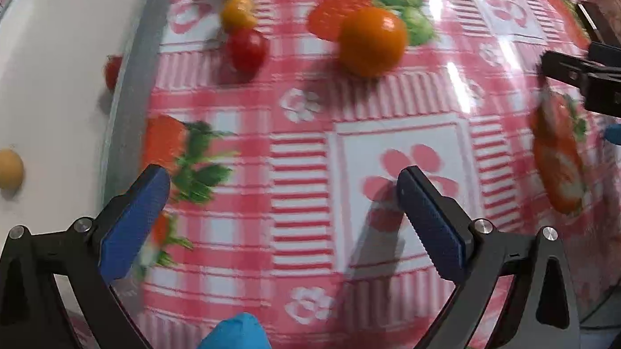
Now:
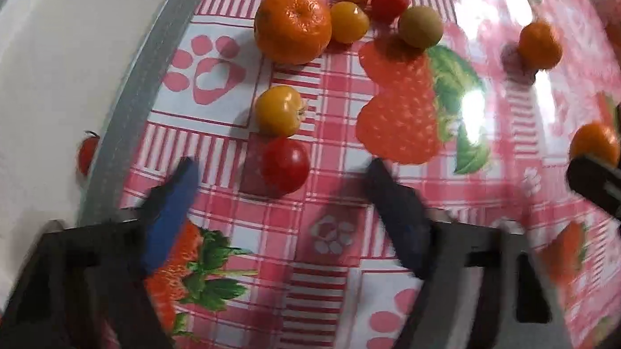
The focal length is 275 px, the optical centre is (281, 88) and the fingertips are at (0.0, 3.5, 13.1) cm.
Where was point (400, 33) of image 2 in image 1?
out of view
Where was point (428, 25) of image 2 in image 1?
out of view
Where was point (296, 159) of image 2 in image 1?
[255, 42]
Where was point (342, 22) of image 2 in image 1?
out of view
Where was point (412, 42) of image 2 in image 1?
out of view
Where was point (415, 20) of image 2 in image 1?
out of view
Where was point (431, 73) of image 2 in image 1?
out of view
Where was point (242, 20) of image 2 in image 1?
out of view
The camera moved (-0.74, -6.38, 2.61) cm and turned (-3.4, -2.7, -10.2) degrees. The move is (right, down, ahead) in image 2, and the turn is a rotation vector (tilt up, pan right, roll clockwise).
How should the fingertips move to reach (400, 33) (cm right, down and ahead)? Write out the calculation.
Same point in image 1: out of view, so can't triangulate
Estimated depth ≈ 14.6 cm
Right of the camera ≈ 6.9 cm
Down from the camera ≈ -3.1 cm
Offset = (right, down, depth) - fingertips = (6.9, -3.1, 14.6) - (0.0, 3.5, 13.1) = (6.9, -6.6, 1.5) cm
Would the fingertips close on that exact spot? no
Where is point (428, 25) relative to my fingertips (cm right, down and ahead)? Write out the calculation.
Same point in image 1: out of view, so can't triangulate
Estimated depth ≈ 13.6 cm
Right of the camera ≈ 8.2 cm
Down from the camera ≈ -3.6 cm
Offset = (right, down, depth) - fingertips = (8.2, -3.6, 13.6) - (0.0, 3.5, 13.1) = (8.2, -7.1, 0.5) cm
Would the fingertips close on that exact spot? no
